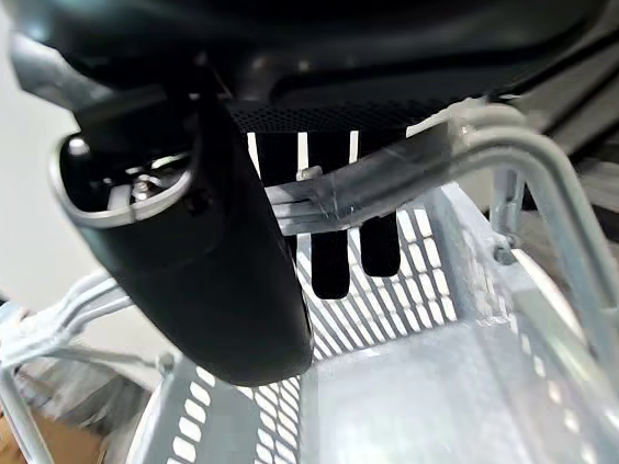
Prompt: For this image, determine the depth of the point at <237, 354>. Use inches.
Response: approximately 3.2 inches

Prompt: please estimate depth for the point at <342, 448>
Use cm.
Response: approximately 34.3 centimeters

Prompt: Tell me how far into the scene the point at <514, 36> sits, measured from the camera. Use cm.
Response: approximately 4.9 centimeters

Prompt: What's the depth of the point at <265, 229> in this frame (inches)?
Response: approximately 2.7 inches

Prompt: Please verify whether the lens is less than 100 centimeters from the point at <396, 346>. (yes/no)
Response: yes

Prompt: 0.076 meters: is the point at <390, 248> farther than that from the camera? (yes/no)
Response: yes

